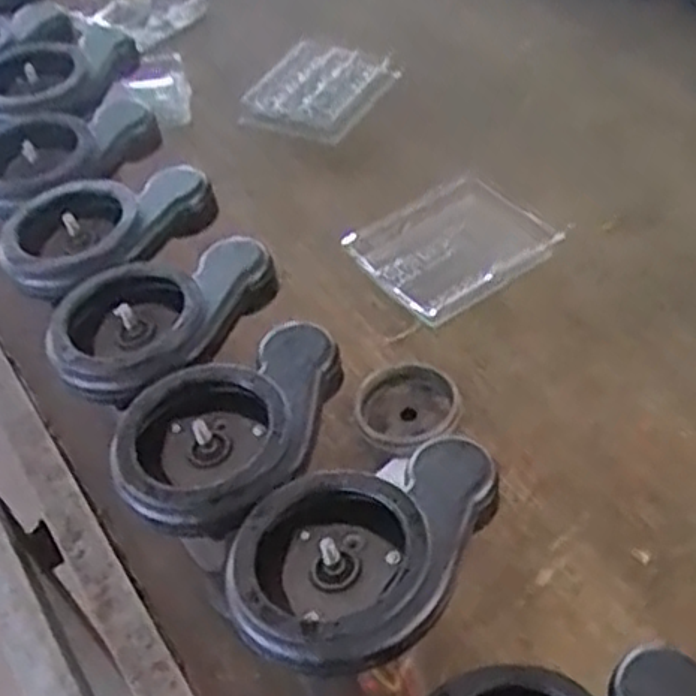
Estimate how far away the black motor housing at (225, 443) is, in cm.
59.8
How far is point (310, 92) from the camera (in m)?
1.161
